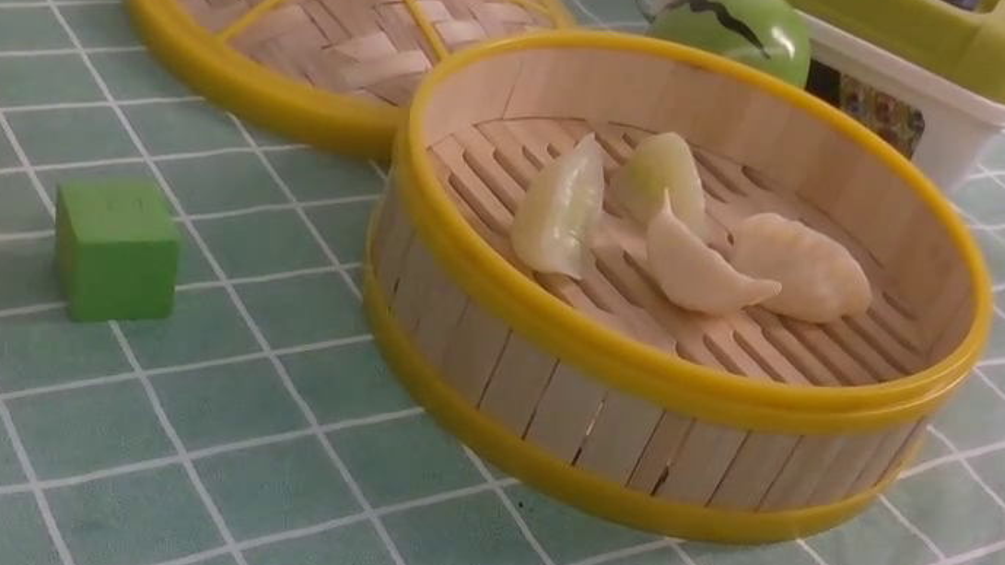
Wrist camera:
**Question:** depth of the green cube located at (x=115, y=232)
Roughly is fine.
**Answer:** 45cm.

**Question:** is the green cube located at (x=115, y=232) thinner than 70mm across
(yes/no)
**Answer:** Yes.

